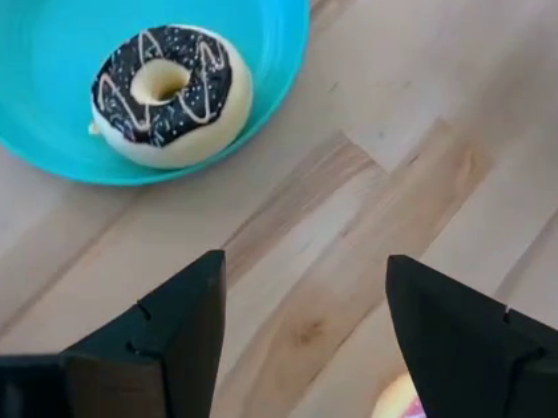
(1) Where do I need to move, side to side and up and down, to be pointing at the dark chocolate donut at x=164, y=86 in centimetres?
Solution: The lateral and vertical move bringing the gripper in line with the dark chocolate donut at x=164, y=86 is 6.8 cm left and 3.3 cm up.
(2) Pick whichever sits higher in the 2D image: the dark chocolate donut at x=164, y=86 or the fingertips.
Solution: The dark chocolate donut at x=164, y=86 is higher in the 2D image.
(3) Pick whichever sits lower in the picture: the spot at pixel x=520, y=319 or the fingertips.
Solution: The spot at pixel x=520, y=319 is lower in the picture.
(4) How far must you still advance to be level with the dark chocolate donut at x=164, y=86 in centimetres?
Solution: Ignoring sideways offset, the dark chocolate donut at x=164, y=86 is ahead of the fingertips along the approach axis by 13.6 cm.
